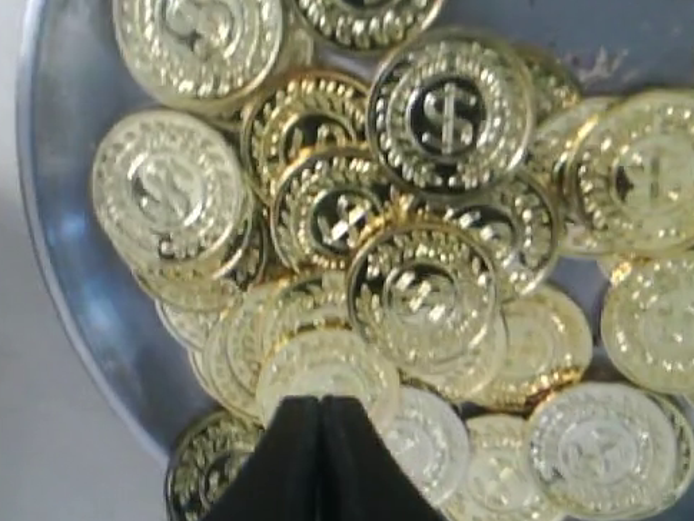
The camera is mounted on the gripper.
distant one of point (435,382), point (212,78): point (435,382)
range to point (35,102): 6 in
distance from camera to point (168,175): 6 in
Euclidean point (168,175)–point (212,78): 1 in
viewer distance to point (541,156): 6 in
